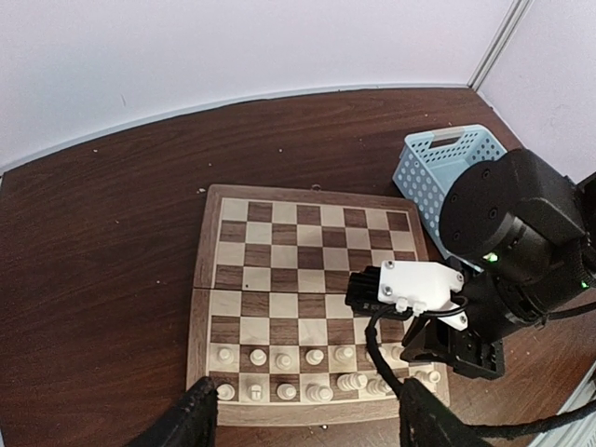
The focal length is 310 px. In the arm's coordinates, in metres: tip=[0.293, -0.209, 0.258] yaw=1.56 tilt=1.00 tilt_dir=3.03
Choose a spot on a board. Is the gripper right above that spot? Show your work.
Board: at (280, 250)
Where the gripper would land: (274, 403)
Offset right in the picture ≈ -0.001 m
Offset up in the picture ≈ 0.170 m
Picture right, in the arm's axes = (cos(yaw), sin(yaw)) = (cos(1.56), sin(1.56)) = (0.011, 1.000)
Picture up, in the arm's axes = (-sin(yaw), cos(yaw)) = (-1.000, 0.011)
Move = offset right × picture right + offset up × picture up = -0.001 × (0.011, 1.000) + 0.170 × (-1.000, 0.011) = (-0.170, 0.001) m
Target = tip + move = (0.293, -0.209) + (-0.170, 0.001) = (0.123, -0.208) m
Distance to move = √((-0.170)² + 0.001²) = 0.170 m
Lined up (within 0.02 m)? 0.170 ≥ 0.02, so no
